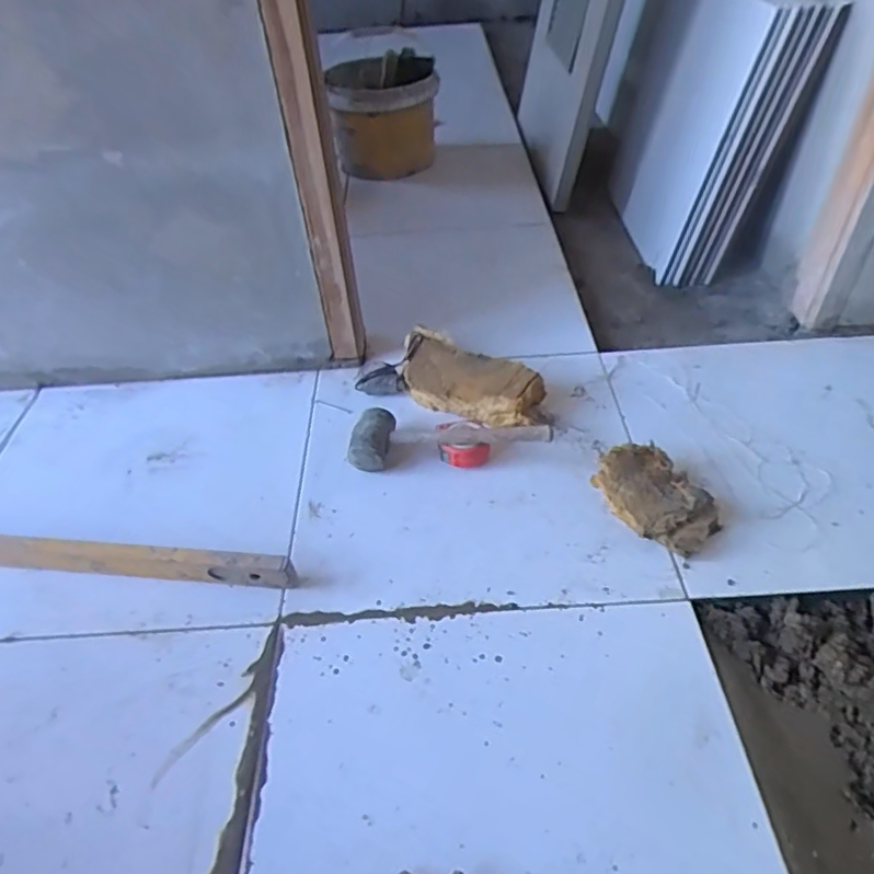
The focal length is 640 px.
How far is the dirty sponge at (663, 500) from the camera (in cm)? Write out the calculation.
Opposite edges: (604, 452), (705, 544)
Real size ≈ 18.3 cm
Apparent size = √((705 - 604)² + (544 - 452)²) = 137 px
Distance from the camera = focal length · real size / apparent size = 640 · 18.3 / 137 = 85.5 cm
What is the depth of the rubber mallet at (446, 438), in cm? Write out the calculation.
Opposite edges: (357, 420), (549, 440)
Real size ≈ 28.4 cm
Apparent size = √((549 - 357)² + (440 - 420)²) = 193 px
Distance from the camera = focal length · real size / apparent size = 640 · 28.4 / 193 = 94.2 cm
